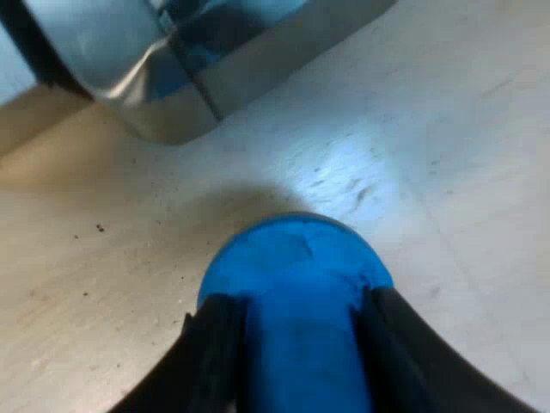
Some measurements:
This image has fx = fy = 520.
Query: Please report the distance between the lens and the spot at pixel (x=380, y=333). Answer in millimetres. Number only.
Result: 100
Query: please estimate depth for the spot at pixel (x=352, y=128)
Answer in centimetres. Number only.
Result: 16.6
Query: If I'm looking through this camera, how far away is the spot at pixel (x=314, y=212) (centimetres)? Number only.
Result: 16.9
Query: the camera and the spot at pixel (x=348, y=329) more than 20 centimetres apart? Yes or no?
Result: No.
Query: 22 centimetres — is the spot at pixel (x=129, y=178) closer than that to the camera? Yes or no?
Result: Yes.
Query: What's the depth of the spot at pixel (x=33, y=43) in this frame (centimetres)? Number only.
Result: 10.4
